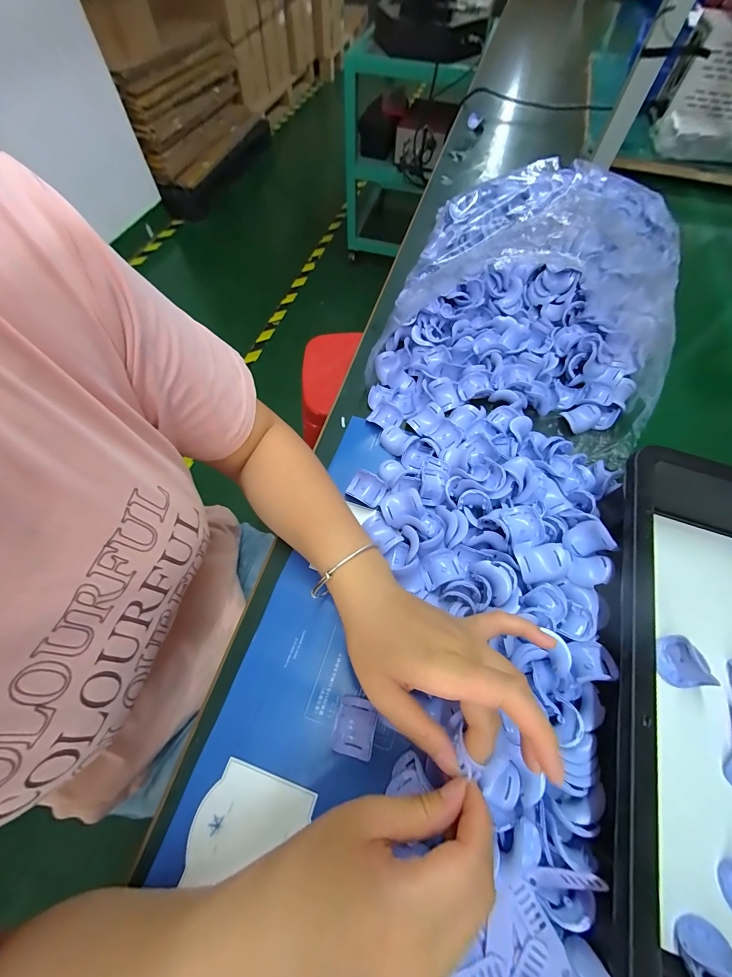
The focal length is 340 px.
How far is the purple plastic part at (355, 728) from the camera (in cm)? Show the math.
Opposite edges: (361, 697), (350, 757)
Real size ≈ 4.7 cm
Apparent size = √((361 − 350)² + (757 − 697)²) = 61 px
Depth = focal length × real size ÷ apparent size = 340 × 4.7 ÷ 61 = 26.2 cm
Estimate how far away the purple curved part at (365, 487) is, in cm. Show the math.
Opposite edges: (351, 479), (382, 498)
Real size ≈ 3.7 cm
Apparent size = √((382 − 351)² + (498 − 479)²) = 36 px
Depth = focal length × real size ÷ apparent size = 340 × 3.7 ÷ 36 = 34.9 cm
